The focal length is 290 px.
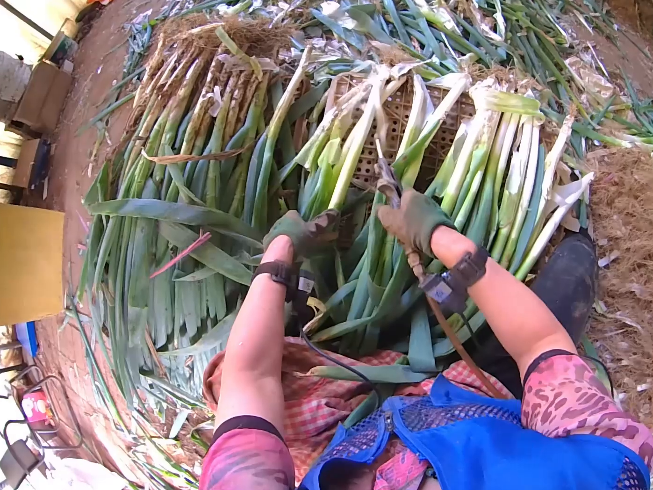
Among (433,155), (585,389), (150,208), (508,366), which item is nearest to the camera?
(585,389)

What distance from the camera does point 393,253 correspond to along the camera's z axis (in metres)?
0.510

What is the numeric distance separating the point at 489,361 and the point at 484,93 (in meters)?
0.536

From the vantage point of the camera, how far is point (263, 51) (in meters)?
0.579

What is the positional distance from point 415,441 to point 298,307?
0.283 metres

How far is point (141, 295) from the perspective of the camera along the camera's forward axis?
1.604 ft

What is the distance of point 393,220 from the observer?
1.310 ft

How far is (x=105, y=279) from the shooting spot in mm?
532

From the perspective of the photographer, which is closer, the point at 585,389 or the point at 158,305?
the point at 585,389

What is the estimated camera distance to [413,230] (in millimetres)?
375

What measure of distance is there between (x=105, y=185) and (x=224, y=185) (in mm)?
317

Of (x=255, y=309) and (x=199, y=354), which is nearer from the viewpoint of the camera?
(x=255, y=309)

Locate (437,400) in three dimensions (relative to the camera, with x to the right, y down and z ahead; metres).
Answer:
(0.130, 0.189, 0.293)

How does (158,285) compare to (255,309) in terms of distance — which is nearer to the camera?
(255,309)

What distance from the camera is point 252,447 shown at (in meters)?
0.206

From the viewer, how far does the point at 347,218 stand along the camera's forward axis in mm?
576

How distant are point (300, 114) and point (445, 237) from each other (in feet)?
1.429

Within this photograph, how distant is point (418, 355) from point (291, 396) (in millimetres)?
210

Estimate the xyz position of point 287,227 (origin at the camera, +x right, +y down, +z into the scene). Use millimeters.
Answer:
(-64, -30, 478)

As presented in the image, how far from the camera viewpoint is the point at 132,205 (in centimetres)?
47.8

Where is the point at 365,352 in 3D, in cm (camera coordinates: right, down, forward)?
(7.1, 20.4, 51.7)

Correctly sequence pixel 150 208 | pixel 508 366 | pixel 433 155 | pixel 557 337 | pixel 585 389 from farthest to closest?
pixel 433 155 → pixel 150 208 → pixel 508 366 → pixel 557 337 → pixel 585 389

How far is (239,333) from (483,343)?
0.360m
